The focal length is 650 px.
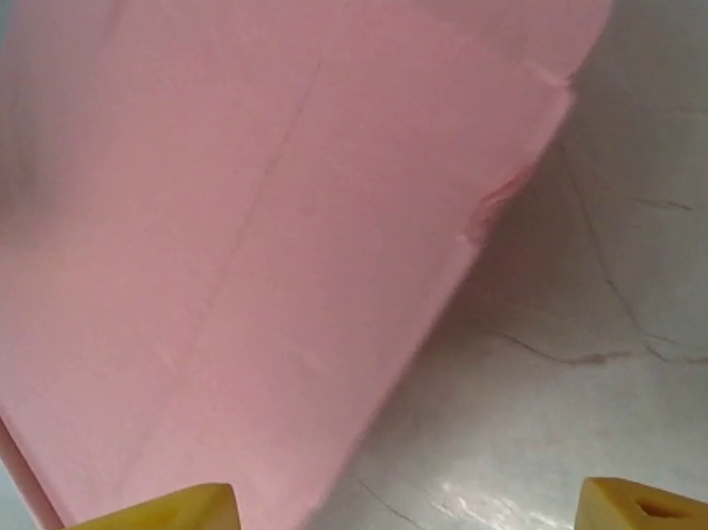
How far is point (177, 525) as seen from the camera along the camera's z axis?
0.257ft

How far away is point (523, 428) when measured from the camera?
0.428 ft

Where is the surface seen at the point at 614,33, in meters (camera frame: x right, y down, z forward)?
(0.048, -0.043, 0.117)

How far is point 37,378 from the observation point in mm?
165

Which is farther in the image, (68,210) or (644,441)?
(68,210)

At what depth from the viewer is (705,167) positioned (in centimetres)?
10.8

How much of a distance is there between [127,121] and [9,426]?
0.308 ft

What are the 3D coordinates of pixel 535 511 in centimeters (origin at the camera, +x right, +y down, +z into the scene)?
(3.7, 5.0, 12.9)

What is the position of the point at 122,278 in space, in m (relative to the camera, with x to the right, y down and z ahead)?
(-0.048, 0.003, 0.139)

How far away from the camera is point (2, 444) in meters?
0.18

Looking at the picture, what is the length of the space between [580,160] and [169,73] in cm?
8.0

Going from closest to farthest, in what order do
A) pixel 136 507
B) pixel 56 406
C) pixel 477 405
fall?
pixel 136 507 → pixel 477 405 → pixel 56 406

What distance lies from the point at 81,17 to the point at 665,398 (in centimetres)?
14.1

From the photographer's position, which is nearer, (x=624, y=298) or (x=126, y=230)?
(x=624, y=298)

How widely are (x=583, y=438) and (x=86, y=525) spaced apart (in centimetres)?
8.8

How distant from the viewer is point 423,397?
14.5 cm

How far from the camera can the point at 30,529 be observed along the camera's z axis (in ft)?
0.85

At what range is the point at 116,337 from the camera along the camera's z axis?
5.61 inches

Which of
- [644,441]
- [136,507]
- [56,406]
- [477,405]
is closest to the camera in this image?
[136,507]

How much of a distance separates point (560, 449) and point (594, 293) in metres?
0.03

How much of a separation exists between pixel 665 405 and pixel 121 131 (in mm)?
119

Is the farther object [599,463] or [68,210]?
[68,210]

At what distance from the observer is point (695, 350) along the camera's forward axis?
0.11 metres
